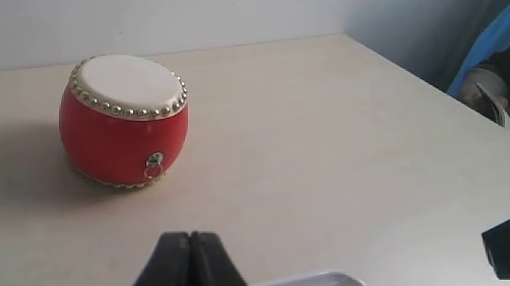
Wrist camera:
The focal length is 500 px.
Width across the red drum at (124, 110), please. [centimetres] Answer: 13.3 cm
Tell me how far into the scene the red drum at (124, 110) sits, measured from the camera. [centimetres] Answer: 47.6 cm
